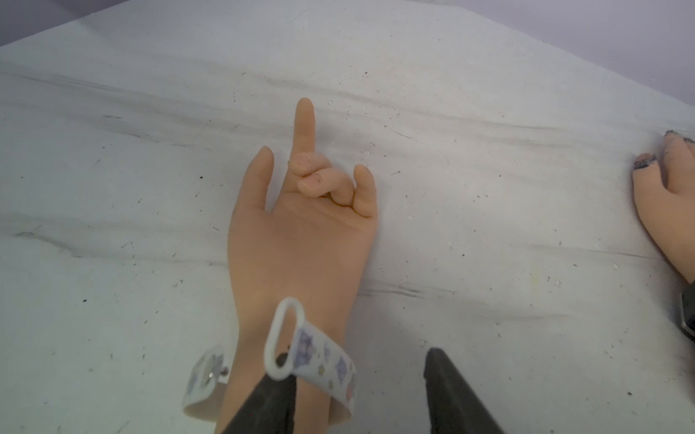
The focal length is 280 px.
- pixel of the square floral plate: not in view
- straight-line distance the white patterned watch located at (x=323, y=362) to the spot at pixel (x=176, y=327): 4.9 inches
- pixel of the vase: not in this picture
